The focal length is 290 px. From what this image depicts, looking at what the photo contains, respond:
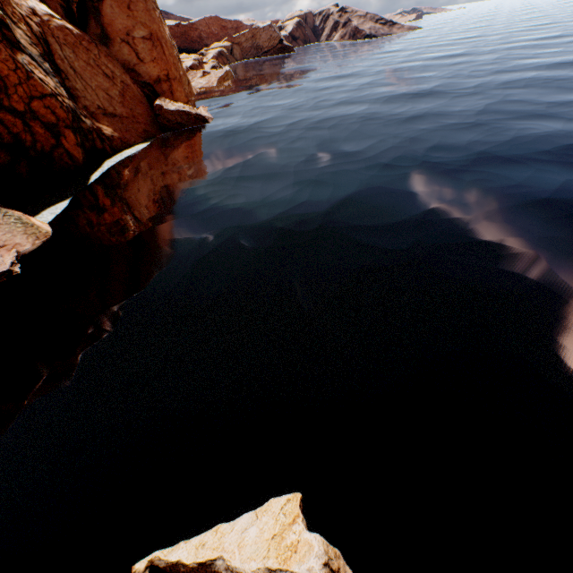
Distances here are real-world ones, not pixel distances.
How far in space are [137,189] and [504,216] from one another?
2095cm

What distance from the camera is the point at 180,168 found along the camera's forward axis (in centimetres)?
2145

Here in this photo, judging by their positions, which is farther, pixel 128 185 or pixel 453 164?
pixel 128 185

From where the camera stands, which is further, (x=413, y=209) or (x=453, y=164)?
(x=453, y=164)

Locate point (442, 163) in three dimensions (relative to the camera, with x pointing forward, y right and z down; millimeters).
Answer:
(16828, 9177, -7231)

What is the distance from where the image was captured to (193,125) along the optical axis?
102 ft

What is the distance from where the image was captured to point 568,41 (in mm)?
44688

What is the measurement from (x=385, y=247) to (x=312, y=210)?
4.43m

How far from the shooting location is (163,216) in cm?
1589

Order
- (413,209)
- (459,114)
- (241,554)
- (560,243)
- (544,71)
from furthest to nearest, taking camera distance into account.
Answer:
(544,71) > (459,114) > (413,209) > (560,243) > (241,554)

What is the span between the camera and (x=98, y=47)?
27.1 meters

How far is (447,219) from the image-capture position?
40.9ft

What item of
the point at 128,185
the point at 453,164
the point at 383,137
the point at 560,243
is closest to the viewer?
the point at 560,243

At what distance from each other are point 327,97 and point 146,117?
20.7 metres

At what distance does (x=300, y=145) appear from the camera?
73.0 feet

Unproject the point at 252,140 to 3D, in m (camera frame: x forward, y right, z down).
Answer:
(24.89, -2.99, -12.72)

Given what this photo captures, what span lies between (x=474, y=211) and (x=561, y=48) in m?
51.6

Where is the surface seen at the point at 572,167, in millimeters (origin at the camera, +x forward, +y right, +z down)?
(14656, 14633, -6069)

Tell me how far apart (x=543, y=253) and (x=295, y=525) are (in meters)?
11.7

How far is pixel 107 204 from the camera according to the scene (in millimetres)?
18016

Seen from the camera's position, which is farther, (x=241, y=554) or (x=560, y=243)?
(x=560, y=243)

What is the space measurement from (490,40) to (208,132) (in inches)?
2552

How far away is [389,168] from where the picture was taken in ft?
56.2
